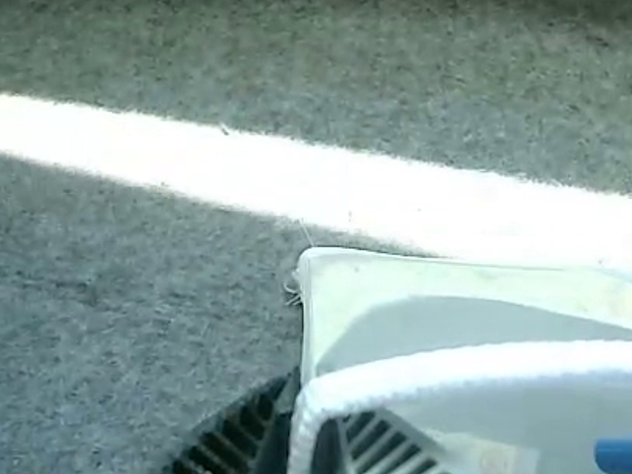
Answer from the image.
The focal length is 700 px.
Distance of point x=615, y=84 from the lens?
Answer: Looks like 35.4 cm.
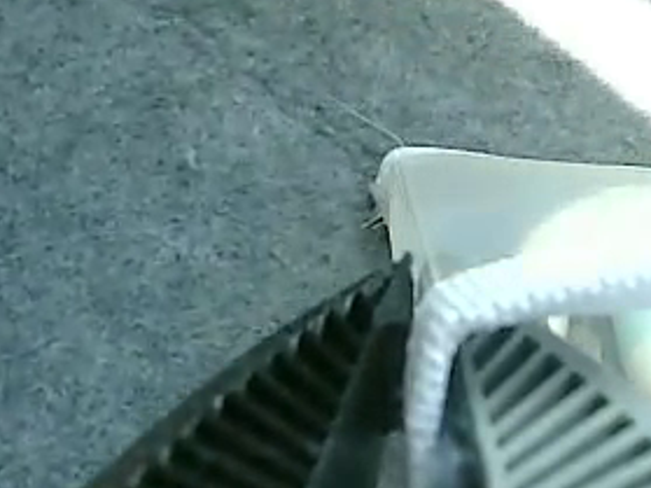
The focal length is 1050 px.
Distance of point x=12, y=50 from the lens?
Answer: Looks like 32.0 cm.
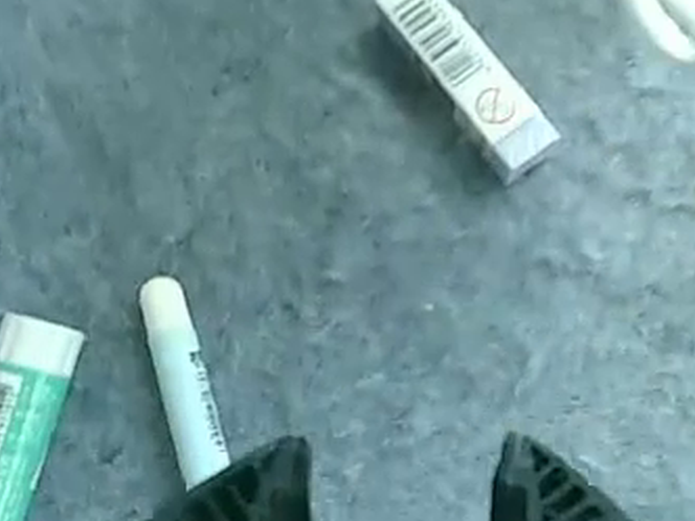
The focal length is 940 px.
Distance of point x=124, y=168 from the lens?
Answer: Looks like 25.4 cm.
